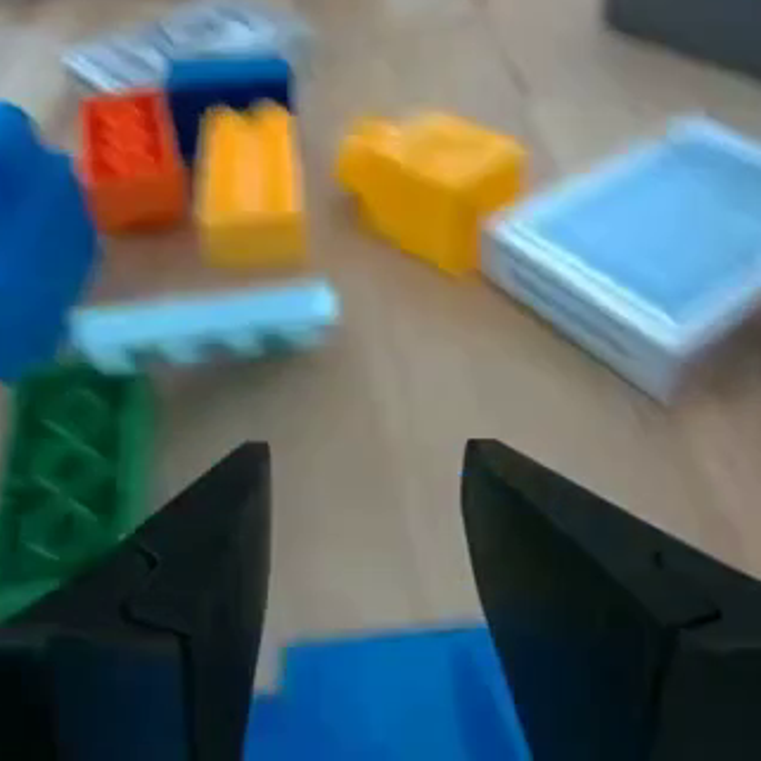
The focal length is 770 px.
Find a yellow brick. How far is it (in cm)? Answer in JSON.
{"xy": [252, 226], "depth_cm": 23.5}
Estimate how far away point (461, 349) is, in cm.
21.0
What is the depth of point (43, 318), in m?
0.218
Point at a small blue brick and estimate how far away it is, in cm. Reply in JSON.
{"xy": [235, 81], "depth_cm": 27.5}
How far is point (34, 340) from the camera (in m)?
0.215
